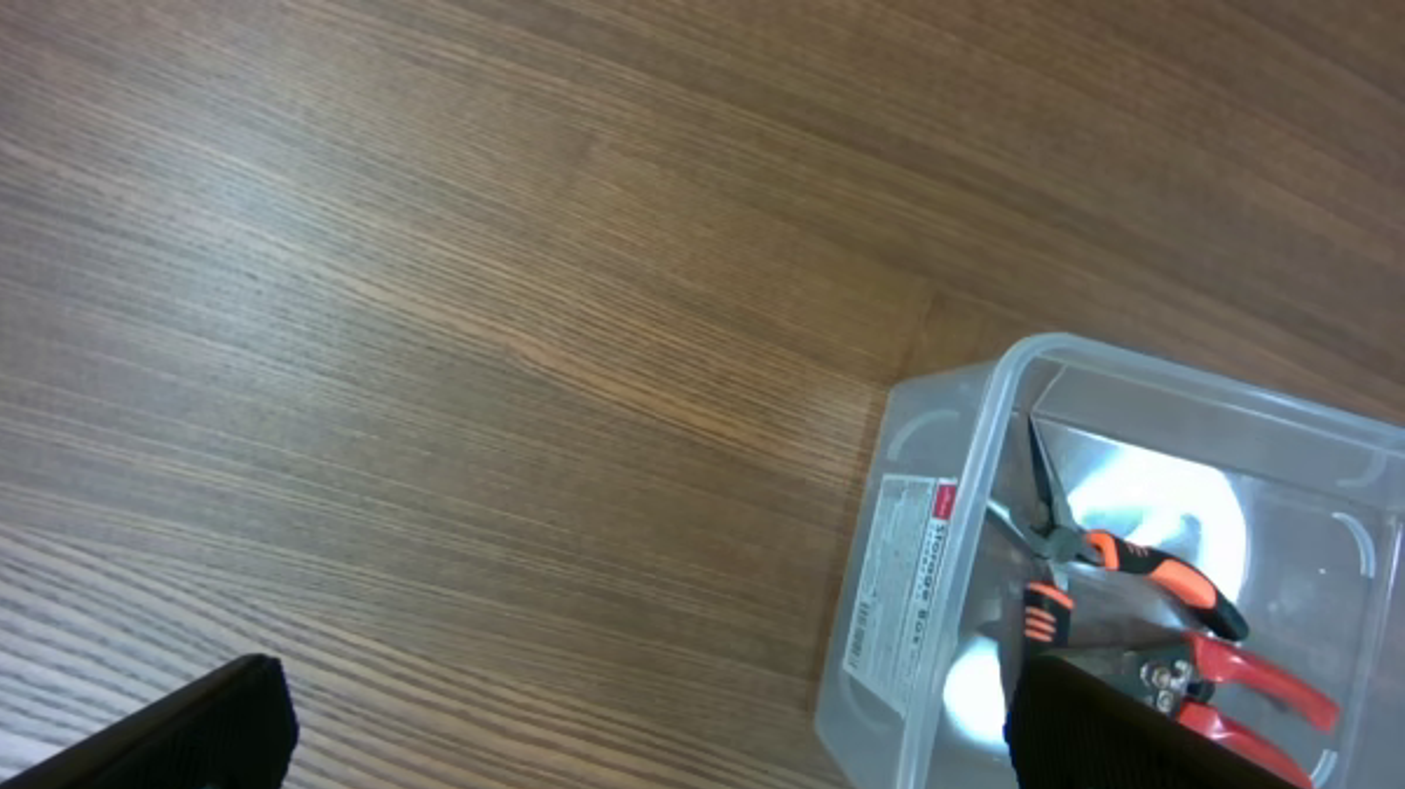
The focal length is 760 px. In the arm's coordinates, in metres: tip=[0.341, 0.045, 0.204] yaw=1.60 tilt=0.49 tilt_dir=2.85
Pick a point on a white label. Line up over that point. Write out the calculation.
White label: pixel (914, 511)
Where the gripper would land: (565, 511)
Error right in the picture ~ 0.122 m
Error up in the picture ~ 0.004 m
Picture right, in the arm's axes = (cos(yaw), sin(yaw)) = (cos(1.60), sin(1.60)) = (-0.029, 1.000)
Picture up, in the arm's axes = (-sin(yaw), cos(yaw)) = (-1.000, -0.029)
Move = error right * picture right + error up * picture up = 0.122 * (-0.029, 1.000) + 0.004 * (-1.000, -0.029) = (-0.008, 0.122) m
New position = tip + move = (0.341, 0.045) + (-0.008, 0.122) = (0.333, 0.167) m
Length of the move = sqrt((-0.008)**2 + 0.122**2) = 0.122 m
Lined up before moving (within 0.02 m)? 0.122 >= 0.02, so no
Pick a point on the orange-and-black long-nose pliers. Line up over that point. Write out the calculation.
Orange-and-black long-nose pliers: pixel (1059, 541)
Where the gripper would land: (565, 511)
Error right in the picture ~ 0.216 m
Error up in the picture ~ -0.015 m
Picture right, in the arm's axes = (cos(yaw), sin(yaw)) = (cos(1.60), sin(1.60)) = (-0.029, 1.000)
Picture up, in the arm's axes = (-sin(yaw), cos(yaw)) = (-1.000, -0.029)
Move = error right * picture right + error up * picture up = 0.216 * (-0.029, 1.000) + (-0.015) * (-1.000, -0.029) = (0.009, 0.216) m
New position = tip + move = (0.341, 0.045) + (0.009, 0.216) = (0.350, 0.261) m
Length of the move = sqrt(0.009**2 + 0.216**2) = 0.216 m
Lined up before moving (within 0.02 m)? 0.216 >= 0.02, so no
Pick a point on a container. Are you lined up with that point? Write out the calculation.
Container: pixel (1235, 476)
Where the gripper would land: (565, 511)
Error right in the picture ~ 0.323 m
Error up in the picture ~ 0.013 m
Picture right, in the arm's axes = (cos(yaw), sin(yaw)) = (cos(1.60), sin(1.60)) = (-0.029, 1.000)
Picture up, in the arm's axes = (-sin(yaw), cos(yaw)) = (-1.000, -0.029)
Move = error right * picture right + error up * picture up = 0.323 * (-0.029, 1.000) + 0.013 * (-1.000, -0.029) = (-0.022, 0.323) m
New position = tip + move = (0.341, 0.045) + (-0.022, 0.323) = (0.319, 0.368) m
Length of the move = sqrt((-0.022)**2 + 0.323**2) = 0.324 m
Lined up (within 0.02 m)? 0.324 >= 0.02, so no
